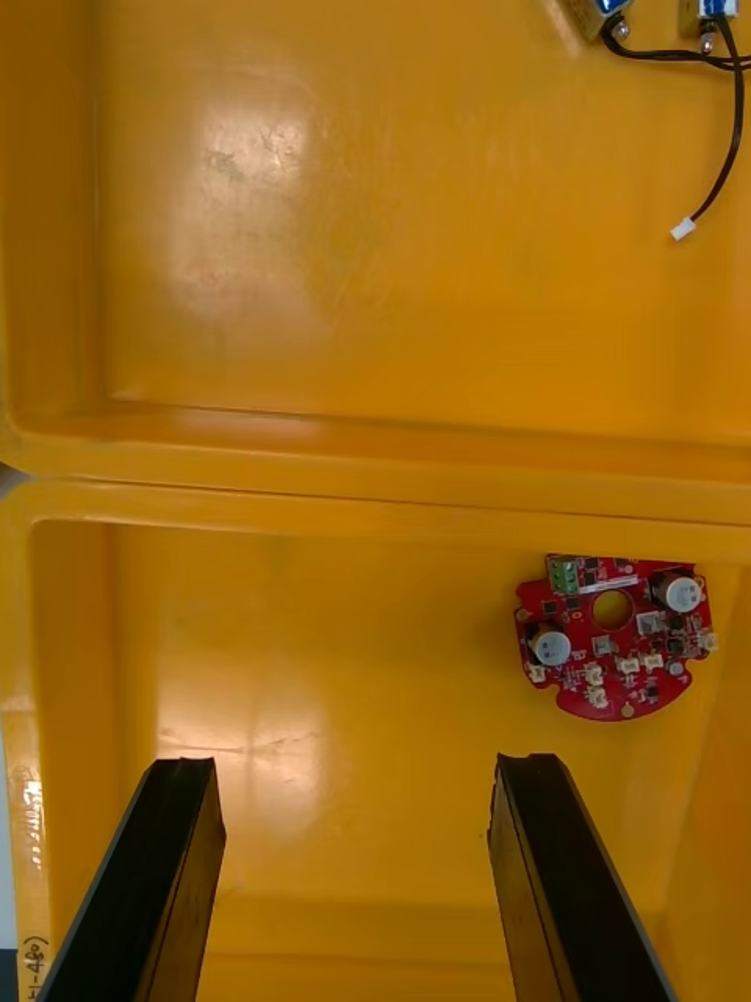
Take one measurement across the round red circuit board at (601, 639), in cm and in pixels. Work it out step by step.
True size: about 9.1 cm
Endpoints: (518, 635), (714, 645)
Apparent size = sqrt((714 - 518)^2 + (645 - 635)^2) = 196 px
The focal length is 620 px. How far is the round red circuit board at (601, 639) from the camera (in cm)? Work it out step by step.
Distance = focal length * true size / apparent size = 620 * 9.1 / 196 = 28.8 cm
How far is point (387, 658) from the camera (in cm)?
30.2
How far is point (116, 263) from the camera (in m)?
0.259
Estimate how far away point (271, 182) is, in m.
0.252
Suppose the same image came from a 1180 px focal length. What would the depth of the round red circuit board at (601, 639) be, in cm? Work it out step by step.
Distance = focal length * true size / apparent size = 1180 * 9.1 / 196 = 54.8 cm
